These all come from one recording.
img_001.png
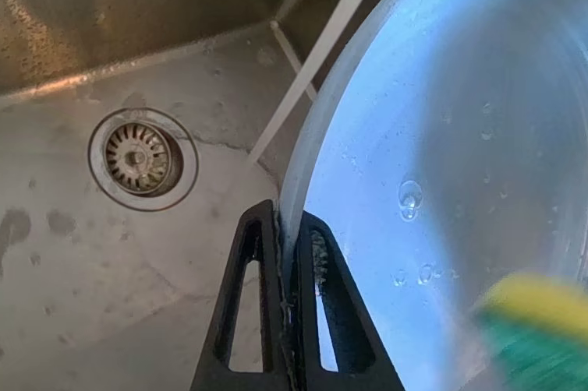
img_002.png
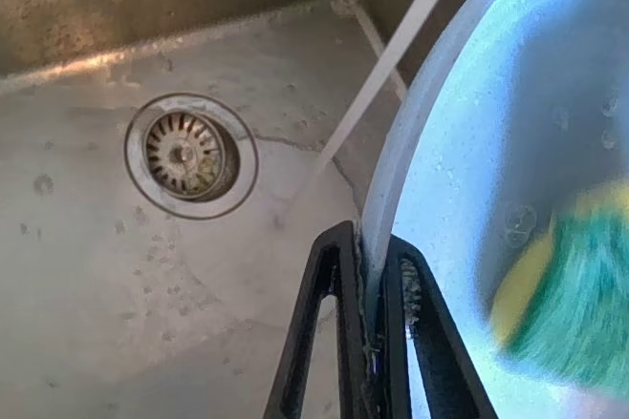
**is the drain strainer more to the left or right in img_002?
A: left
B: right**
A

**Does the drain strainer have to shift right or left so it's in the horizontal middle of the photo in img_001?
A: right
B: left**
A

